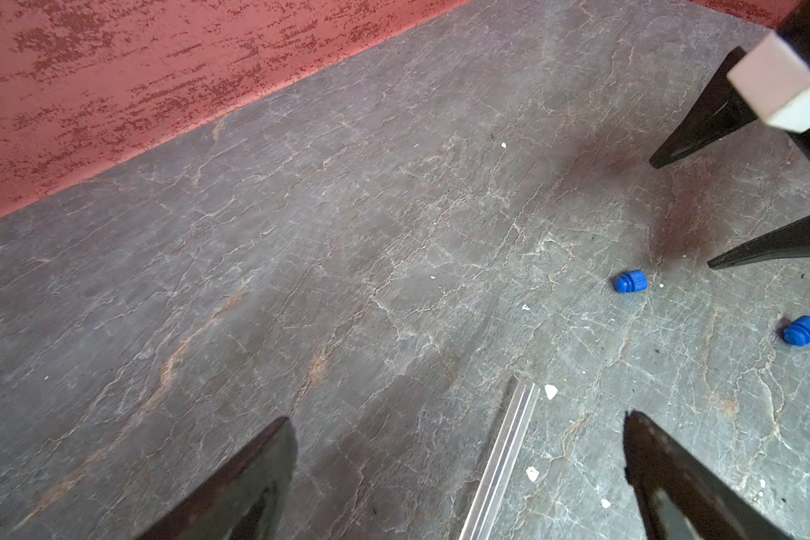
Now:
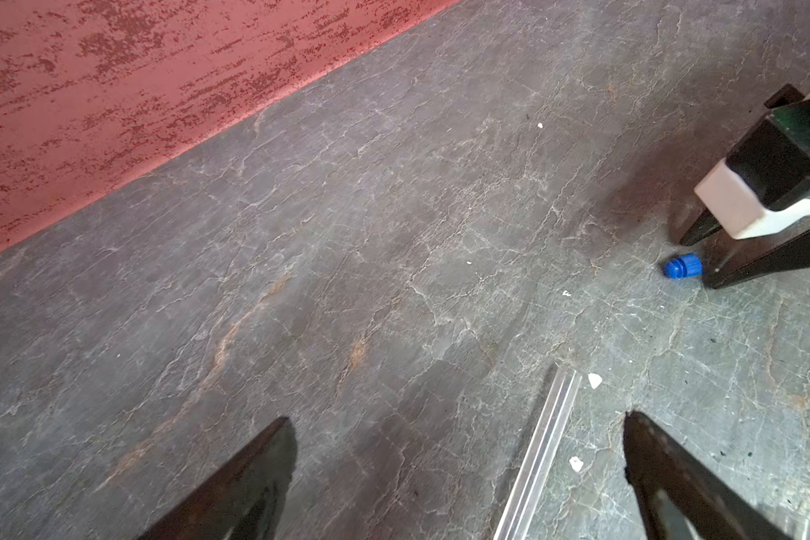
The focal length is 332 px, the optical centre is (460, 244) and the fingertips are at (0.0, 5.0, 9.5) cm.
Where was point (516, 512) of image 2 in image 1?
[476, 525]
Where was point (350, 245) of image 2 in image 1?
[312, 258]
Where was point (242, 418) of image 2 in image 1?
[190, 442]
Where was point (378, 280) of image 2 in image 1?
[341, 294]
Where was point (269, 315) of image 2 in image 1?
[223, 331]
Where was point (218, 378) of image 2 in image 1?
[164, 400]
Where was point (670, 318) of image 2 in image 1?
[620, 330]
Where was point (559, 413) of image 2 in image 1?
[518, 424]
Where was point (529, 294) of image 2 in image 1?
[490, 308]
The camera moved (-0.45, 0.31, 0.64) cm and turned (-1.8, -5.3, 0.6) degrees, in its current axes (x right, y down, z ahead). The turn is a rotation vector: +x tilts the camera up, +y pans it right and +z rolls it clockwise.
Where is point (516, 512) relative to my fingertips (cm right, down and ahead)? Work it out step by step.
Match in image 1: (476, 525)
Lens distortion: small
Corrected for the turn = (476, 525) rotated by (1.8, 5.3, -0.6) degrees = (509, 510)
Shift in x = 509 − 516 = -7 px, too small to triangulate
Depth by eye ≈ 19.0 cm
Right of the camera ≈ 3.2 cm
Down from the camera ≈ 14.4 cm
Offset = (right, down, depth) − fingertips = (3.2, 14.4, 19.0) − (0.0, 5.0, 9.5) = (3.2, 9.4, 9.5) cm
Would closing now pinch that exact spot? no
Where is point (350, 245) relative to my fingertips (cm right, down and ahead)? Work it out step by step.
Match in image 1: (312, 258)
Lens distortion: small
Corrected for the turn = (312, 258) rotated by (1.8, 5.3, -0.6) degrees = (348, 249)
Shift in y = 249 − 245 = 4 px, too small to triangulate
Depth by eye ≈ 30.2 cm
Right of the camera = (x − centre x) × depth ÷ focal length = (350 − 460) × 30.2 ÷ 332 = -10.0 cm
Down from the camera = (y − centre y) × depth ÷ focal length = (245 − 244) × 30.2 ÷ 332 = 0.1 cm
Offset = (right, down, depth) − fingertips = (-10.0, 0.1, 30.2) − (0.0, 5.0, 9.5) = (-10.0, -4.9, 20.7) cm
Would closing now pinch that exact spot? no
